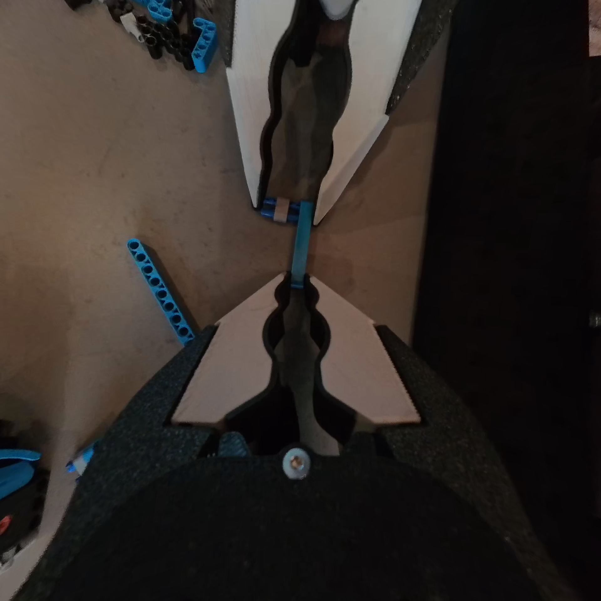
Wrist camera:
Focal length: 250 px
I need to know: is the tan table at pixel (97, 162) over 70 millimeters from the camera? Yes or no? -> yes
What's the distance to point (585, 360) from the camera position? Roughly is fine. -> 144 millimeters
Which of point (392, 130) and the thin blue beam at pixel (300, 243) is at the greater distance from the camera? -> point (392, 130)
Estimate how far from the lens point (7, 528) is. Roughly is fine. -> 107 millimeters
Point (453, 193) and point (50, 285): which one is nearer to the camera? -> point (50, 285)
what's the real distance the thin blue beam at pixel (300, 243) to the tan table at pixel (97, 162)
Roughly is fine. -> 132 millimeters
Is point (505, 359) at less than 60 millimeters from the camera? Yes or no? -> no
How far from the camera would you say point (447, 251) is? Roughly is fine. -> 154 millimeters
